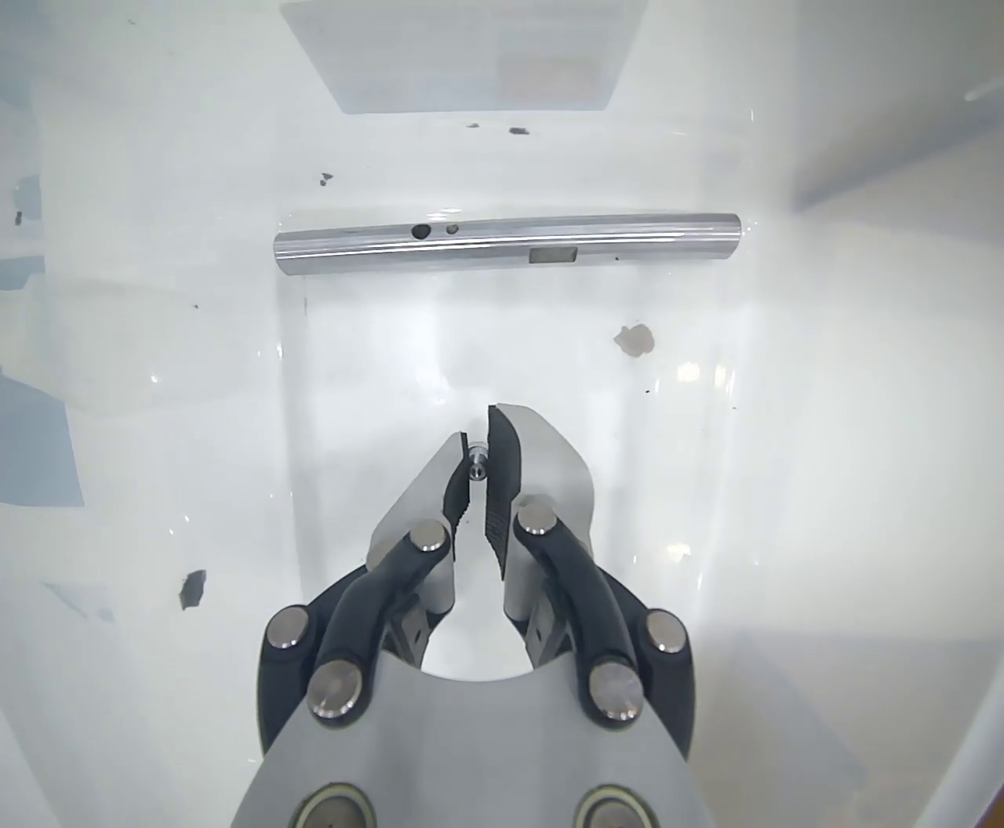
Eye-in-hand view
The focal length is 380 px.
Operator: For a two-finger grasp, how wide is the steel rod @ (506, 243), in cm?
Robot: Approx. 1.6 centimeters
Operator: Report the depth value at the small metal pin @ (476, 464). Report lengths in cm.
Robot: Approx. 12.0 centimeters
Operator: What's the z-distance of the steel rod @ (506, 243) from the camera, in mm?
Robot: Approx. 131 millimeters
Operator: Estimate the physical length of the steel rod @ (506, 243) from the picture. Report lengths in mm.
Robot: Approx. 166 millimeters
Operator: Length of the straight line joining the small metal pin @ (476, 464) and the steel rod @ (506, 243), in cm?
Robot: Approx. 7.7 centimeters
